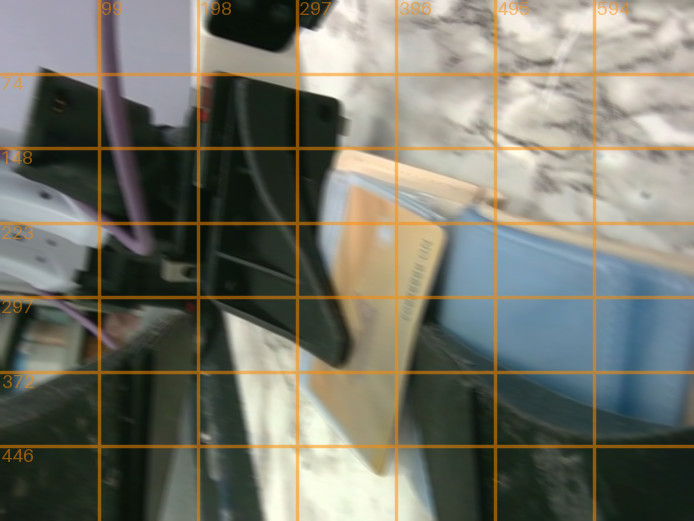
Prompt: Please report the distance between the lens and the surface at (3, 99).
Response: 60.2 cm

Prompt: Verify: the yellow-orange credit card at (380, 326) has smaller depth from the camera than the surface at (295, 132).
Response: yes

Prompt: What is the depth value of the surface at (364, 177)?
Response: 16.4 cm

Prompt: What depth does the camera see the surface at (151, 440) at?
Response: 10.7 cm

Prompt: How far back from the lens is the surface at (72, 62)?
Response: 60.5 cm

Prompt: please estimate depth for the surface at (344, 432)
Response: 17.8 cm

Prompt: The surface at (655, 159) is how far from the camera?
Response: 13.6 cm

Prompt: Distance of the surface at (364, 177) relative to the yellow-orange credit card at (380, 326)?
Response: 5.1 cm

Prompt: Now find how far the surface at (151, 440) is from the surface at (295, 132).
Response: 15.3 cm

